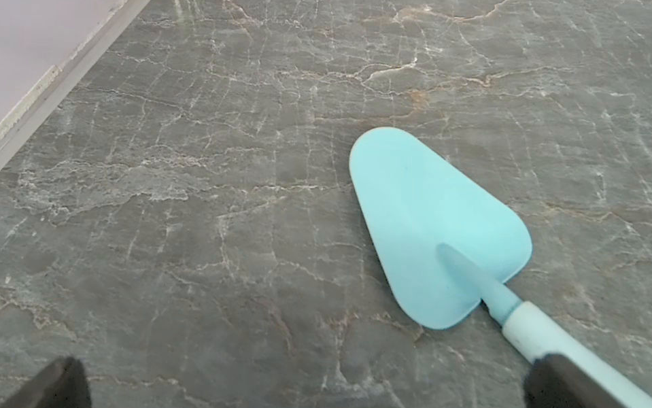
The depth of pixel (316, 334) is 8 in.
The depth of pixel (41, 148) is 10 in.
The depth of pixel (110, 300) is 8 in.
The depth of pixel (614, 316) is 9 in.
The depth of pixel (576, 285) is 9 in.
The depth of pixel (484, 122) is 11 in.
